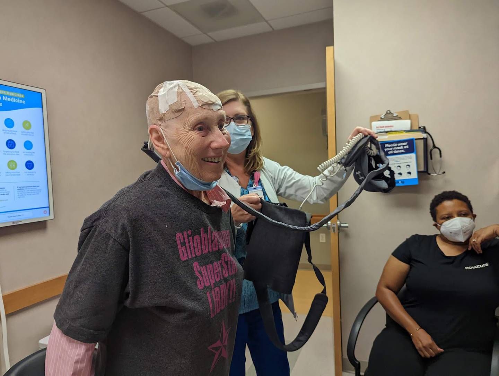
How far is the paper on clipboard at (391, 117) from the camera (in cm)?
198.5
